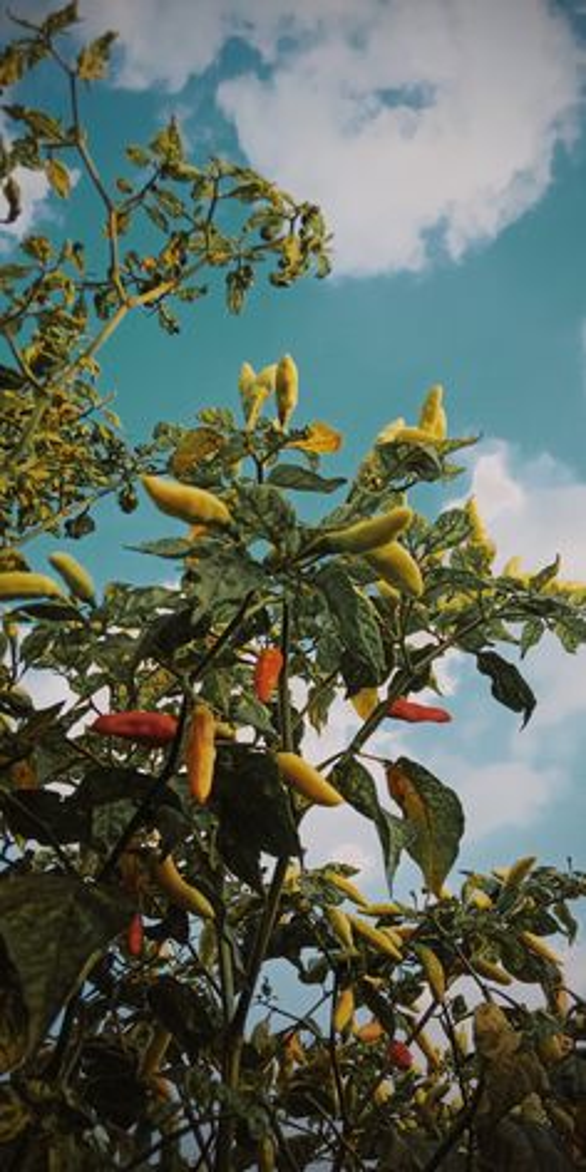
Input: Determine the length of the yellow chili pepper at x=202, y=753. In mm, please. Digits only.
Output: 39
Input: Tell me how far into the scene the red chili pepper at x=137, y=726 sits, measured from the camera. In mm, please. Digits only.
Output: 495
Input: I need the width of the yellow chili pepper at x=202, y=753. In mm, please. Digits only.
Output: 11
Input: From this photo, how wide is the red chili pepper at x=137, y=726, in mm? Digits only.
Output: 13
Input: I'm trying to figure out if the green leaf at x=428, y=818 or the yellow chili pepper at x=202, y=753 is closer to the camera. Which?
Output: yellow chili pepper
